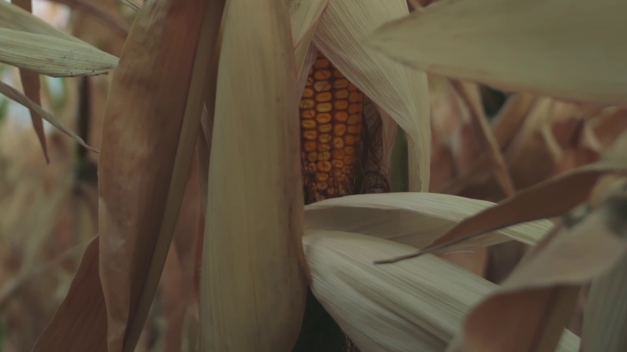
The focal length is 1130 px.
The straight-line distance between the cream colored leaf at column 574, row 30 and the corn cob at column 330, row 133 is 7 inches.
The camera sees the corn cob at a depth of 23 inches.
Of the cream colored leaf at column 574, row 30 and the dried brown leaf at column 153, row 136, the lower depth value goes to the cream colored leaf.
